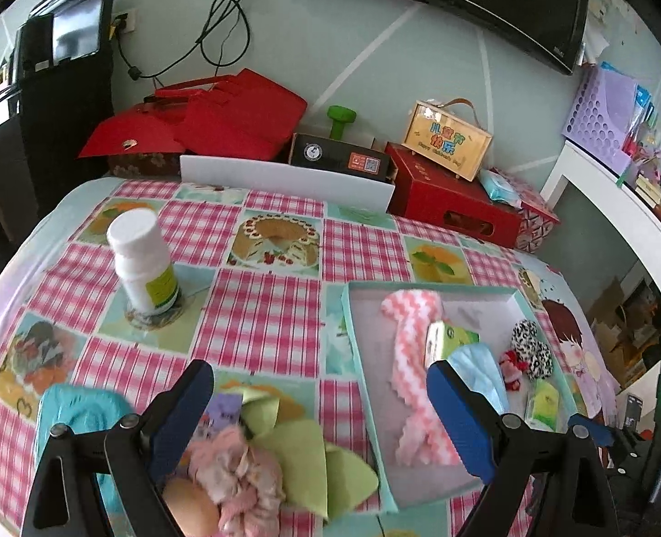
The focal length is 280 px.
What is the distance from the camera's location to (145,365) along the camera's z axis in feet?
0.688

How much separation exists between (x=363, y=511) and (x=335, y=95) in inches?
31.99

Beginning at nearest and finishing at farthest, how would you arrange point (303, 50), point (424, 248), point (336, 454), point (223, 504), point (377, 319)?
point (223, 504)
point (336, 454)
point (377, 319)
point (424, 248)
point (303, 50)

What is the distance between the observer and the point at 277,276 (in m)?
0.326

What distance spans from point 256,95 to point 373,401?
0.604 meters

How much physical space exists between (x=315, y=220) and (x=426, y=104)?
0.438 metres

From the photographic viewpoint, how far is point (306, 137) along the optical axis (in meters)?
0.446

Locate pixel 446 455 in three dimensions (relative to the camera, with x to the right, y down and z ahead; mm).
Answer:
(103, 159, 187)

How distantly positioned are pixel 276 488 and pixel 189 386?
132 mm

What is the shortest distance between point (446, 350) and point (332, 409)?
0.119m

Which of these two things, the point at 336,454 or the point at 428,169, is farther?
the point at 428,169

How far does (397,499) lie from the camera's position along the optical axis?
0.170 meters

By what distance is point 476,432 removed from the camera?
66 mm

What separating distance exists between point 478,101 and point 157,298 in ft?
2.848

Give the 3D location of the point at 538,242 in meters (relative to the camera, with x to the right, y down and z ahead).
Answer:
(0.644, -0.091, 0.692)

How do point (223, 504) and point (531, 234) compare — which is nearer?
point (223, 504)

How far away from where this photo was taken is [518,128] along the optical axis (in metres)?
0.645

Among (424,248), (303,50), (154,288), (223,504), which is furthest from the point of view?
(303,50)

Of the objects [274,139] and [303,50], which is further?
[303,50]

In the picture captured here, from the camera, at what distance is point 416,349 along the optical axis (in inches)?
10.04

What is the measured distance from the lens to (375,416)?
0.224 metres

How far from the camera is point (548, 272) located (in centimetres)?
49.9

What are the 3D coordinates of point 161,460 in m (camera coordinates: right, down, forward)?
(-0.048, 0.054, 0.055)
